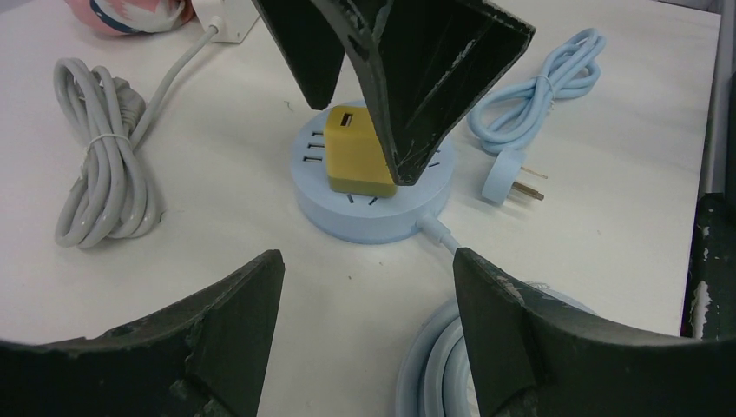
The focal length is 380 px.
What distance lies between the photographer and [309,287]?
22.0cm

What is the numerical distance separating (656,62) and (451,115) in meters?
0.33

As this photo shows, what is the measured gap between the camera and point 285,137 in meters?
0.30

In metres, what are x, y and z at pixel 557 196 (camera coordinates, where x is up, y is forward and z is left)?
(0.009, 0.258, -0.127)

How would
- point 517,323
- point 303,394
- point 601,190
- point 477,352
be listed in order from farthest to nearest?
point 601,190 → point 303,394 → point 477,352 → point 517,323

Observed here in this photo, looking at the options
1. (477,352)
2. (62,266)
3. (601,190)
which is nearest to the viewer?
(477,352)

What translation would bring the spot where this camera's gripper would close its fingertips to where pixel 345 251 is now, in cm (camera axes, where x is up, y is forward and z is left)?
(-0.7, 8.5, 1.6)

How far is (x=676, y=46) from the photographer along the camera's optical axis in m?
0.37

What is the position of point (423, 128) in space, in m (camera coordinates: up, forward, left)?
(0.033, 0.153, -0.020)

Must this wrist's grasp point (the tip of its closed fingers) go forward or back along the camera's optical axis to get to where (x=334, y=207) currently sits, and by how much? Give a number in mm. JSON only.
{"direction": "forward", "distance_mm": 70}

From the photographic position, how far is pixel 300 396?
18.4 cm

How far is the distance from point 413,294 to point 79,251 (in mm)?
212

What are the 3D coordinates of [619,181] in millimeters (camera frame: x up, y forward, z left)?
(21, 266, -175)

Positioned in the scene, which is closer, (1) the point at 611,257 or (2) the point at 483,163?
(1) the point at 611,257

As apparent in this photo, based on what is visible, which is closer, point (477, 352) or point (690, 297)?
point (477, 352)

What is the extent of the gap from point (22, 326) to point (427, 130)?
0.24 metres

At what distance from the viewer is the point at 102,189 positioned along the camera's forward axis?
0.738 ft

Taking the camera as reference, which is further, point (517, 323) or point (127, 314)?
point (127, 314)

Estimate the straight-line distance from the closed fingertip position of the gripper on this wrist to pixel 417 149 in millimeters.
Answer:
50

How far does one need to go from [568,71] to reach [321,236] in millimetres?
239

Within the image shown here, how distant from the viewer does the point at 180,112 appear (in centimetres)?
31.7

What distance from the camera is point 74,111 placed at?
28.7 centimetres

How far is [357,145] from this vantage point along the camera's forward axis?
7.61 inches

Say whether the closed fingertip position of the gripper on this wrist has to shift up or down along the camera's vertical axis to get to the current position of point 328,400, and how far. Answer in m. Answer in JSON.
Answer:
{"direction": "down", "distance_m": 0.075}

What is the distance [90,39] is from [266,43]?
189mm

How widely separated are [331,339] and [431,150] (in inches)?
4.45

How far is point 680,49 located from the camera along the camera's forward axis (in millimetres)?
367
